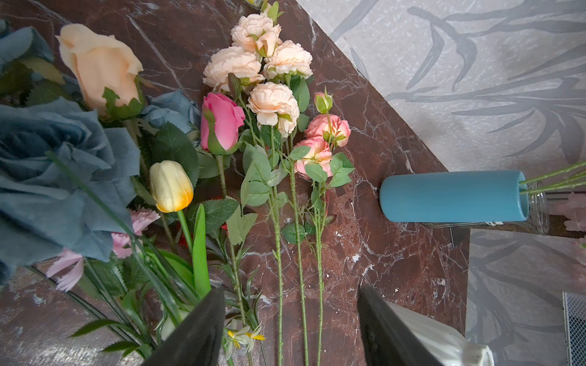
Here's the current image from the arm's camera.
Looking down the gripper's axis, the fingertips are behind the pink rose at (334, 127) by 269mm.
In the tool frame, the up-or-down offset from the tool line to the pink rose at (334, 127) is 12mm up.
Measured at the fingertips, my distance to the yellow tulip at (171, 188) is 141mm.
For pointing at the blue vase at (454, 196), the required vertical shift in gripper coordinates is down.
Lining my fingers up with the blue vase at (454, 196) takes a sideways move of 276mm right.
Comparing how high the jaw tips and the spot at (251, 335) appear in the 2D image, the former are higher.
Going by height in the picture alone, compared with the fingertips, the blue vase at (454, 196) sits higher.
